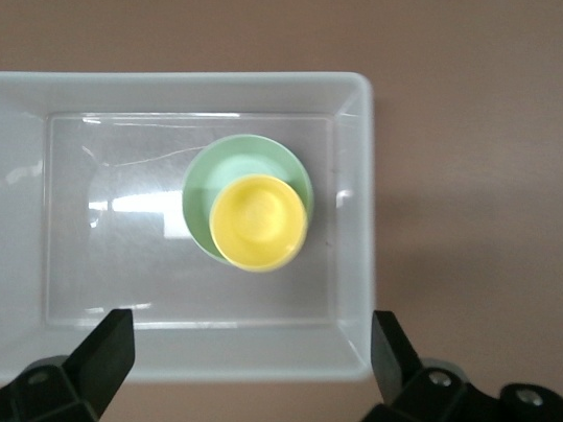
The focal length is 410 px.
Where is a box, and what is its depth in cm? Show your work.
Pixel: (3, 240)
Edge pixels: (163, 74), (163, 380)
Size in pixels = 380 − 74 = 306 px
True size ≈ 23.8 cm
Distance = focal length × true size / size in pixels = 410 × 23.8 / 306 = 31.9 cm
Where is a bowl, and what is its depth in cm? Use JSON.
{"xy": [221, 171], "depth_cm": 41.1}
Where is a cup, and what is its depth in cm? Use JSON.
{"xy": [258, 224], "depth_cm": 35.9}
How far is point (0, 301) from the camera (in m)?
0.35
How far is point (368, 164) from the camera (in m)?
0.32
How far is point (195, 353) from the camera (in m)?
0.35
